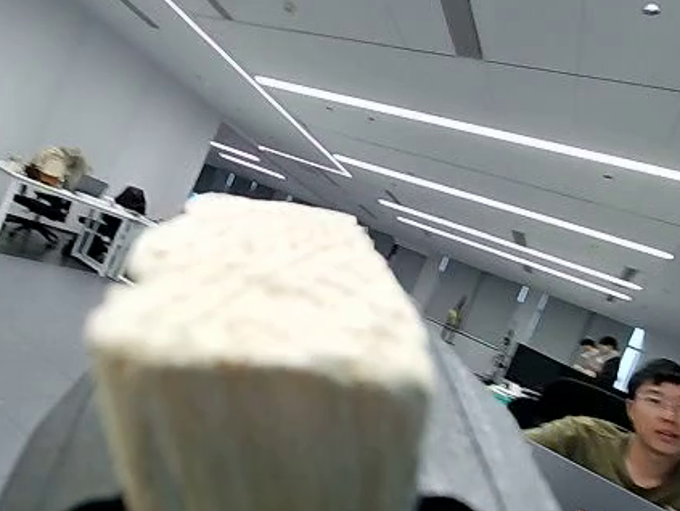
<question>Find the distance between the spot at pixel (164, 486) and the camera. Report lengths in m.</question>
<answer>About 0.054 m</answer>
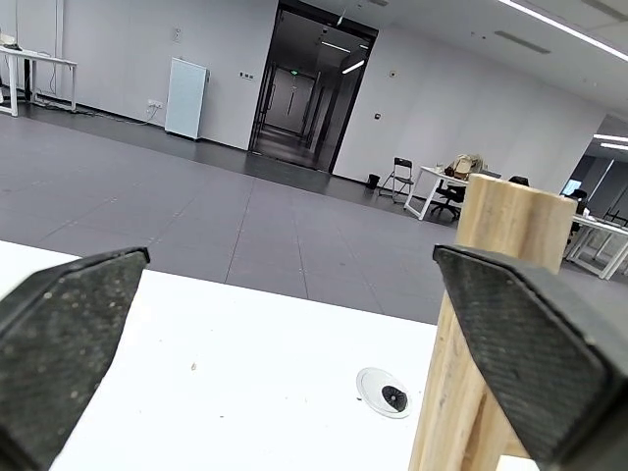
<question>Find the distance between the spot at pixel (500, 243) and the camera. Report lengths in m.</question>
<answer>About 0.110 m</answer>
